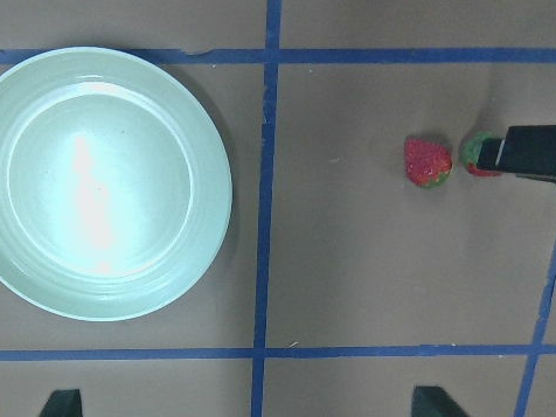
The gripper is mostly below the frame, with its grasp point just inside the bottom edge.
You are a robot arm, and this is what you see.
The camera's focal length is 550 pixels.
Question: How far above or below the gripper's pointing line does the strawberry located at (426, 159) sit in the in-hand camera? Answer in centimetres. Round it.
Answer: 7 cm up

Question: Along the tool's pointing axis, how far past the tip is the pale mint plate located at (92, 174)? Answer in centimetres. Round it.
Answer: approx. 26 cm

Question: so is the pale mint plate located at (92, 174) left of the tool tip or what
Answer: yes

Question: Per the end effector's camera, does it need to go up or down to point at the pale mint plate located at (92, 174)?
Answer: up

